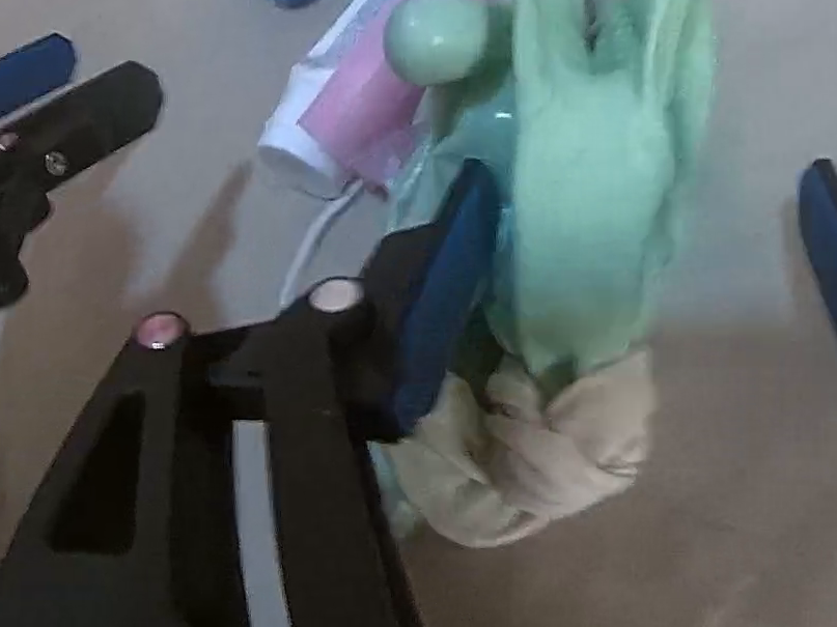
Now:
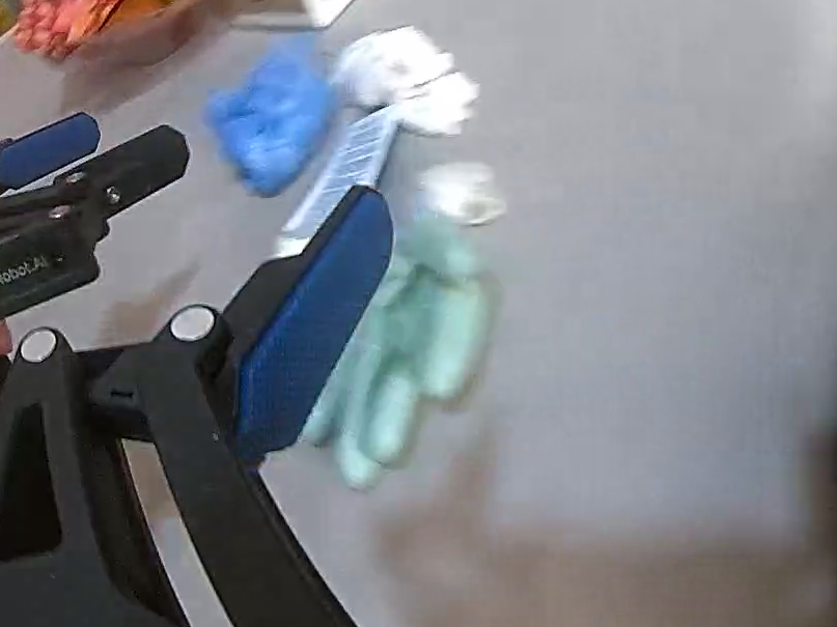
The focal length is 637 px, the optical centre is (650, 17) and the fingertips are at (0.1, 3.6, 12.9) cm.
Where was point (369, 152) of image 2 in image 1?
out of view
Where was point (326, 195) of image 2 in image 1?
[378, 0]
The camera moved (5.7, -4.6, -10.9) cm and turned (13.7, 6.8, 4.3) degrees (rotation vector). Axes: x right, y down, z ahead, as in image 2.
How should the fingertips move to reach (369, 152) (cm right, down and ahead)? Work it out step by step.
Same point in image 1: out of view, so can't triangulate
Depth by eye ≈ 31.1 cm
Right of the camera ≈ -15.0 cm
Down from the camera ≈ 7.2 cm
Offset = (right, down, depth) - fingertips = (-15.0, 7.2, 31.1) - (0.1, 3.6, 12.9) = (-15.1, 3.6, 18.2) cm
Between the fingers? no
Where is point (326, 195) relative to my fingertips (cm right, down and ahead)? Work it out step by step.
Same point in image 1: (378, 0)
Lens distortion: too large to triangulate
Depth by eye ≈ 29.4 cm
Right of the camera ≈ -17.0 cm
Down from the camera ≈ 9.3 cm
Offset = (right, down, depth) - fingertips = (-17.0, 9.3, 29.4) - (0.1, 3.6, 12.9) = (-17.1, 5.7, 16.5) cm
Between the fingers? no
